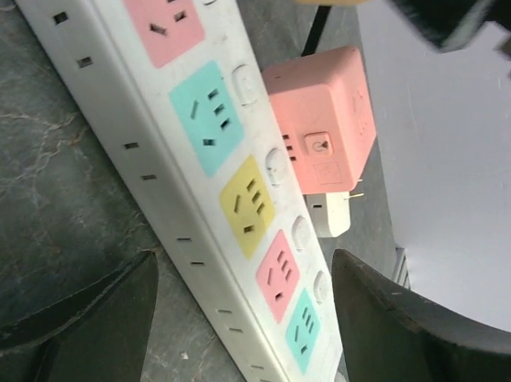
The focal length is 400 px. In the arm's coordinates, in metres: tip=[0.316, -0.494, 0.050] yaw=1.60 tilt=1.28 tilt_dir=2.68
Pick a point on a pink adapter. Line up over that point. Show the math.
Pink adapter: at (316, 83)
Going straight down, the gripper lands at: (218, 260)
Offset right in the image ≈ 0.036 m
Offset up in the image ≈ 0.080 m
Image right, in the arm's axes = (cos(yaw), sin(yaw)) = (cos(1.60), sin(1.60)) = (-0.029, 1.000)
Image up, in the arm's axes = (-sin(yaw), cos(yaw)) = (-1.000, -0.029)
Move = offset right * image right + offset up * image up = 0.036 * (-0.029, 1.000) + 0.080 * (-1.000, -0.029) = (-0.081, 0.034) m
Target = tip + move = (0.316, -0.494) + (-0.081, 0.034) = (0.235, -0.460) m
Length of the move = sqrt((-0.081)^2 + 0.034^2) = 0.088 m
Lined up before moving (within 0.02 m)? 0.088 >= 0.02, so no
